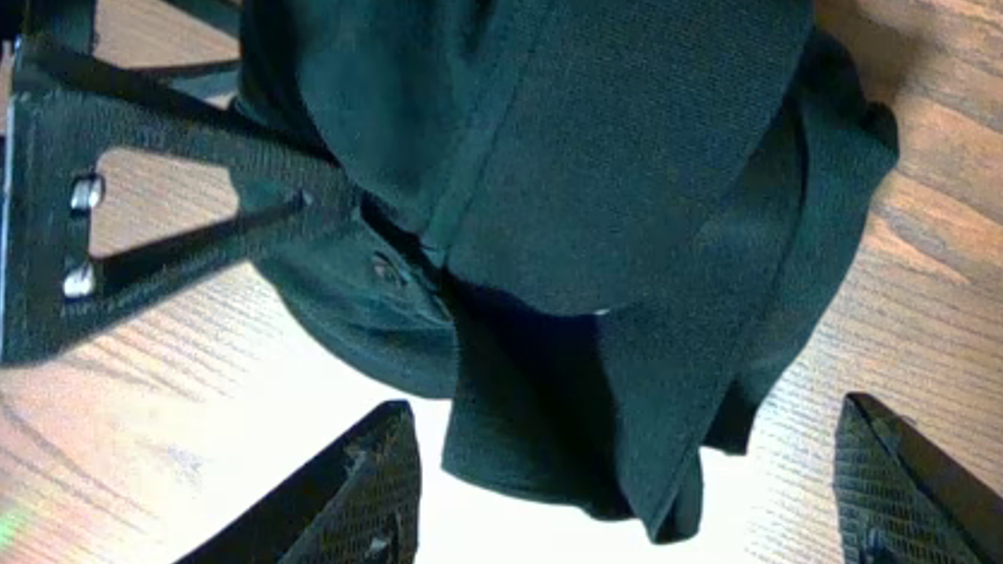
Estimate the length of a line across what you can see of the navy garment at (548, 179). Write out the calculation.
True span ≈ 16.8 cm
Opposite edges: (244, 2), (810, 333)
Apparent span = √((810 - 244)² + (333 - 2)²) = 656 px
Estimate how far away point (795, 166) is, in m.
0.189
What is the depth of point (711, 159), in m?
0.174
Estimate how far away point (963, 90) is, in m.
0.239
